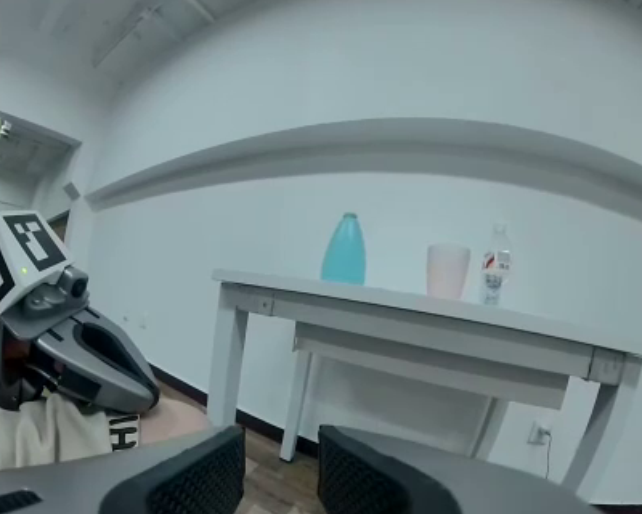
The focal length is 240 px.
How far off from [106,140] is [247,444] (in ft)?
11.065

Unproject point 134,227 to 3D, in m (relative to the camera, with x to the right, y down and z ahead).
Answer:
(-1.569, -0.325, 1.736)

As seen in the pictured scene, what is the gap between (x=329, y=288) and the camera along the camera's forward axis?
38.1 cm

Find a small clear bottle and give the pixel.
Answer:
(498,269)

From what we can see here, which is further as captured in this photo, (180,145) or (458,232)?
(180,145)

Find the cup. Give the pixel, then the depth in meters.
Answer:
(450, 269), 0.411 meters

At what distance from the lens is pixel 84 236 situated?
6.879ft

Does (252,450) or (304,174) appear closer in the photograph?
(252,450)

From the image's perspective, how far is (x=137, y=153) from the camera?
169.8cm

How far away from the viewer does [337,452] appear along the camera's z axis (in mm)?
75

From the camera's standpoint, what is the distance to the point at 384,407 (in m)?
0.875

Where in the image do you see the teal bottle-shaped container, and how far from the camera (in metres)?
(347, 248), 0.445 metres

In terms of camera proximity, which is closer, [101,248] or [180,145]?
[180,145]

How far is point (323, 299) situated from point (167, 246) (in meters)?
1.537

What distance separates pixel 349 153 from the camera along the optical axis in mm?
1168

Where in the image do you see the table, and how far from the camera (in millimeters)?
[413,323], 362 millimeters

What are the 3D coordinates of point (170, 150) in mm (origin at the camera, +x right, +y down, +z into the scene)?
(-1000, -791, 1480)

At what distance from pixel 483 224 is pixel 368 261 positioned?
0.488m

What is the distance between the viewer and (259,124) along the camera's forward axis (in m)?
1.206

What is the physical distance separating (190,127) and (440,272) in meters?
1.737

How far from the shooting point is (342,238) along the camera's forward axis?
1.491 ft
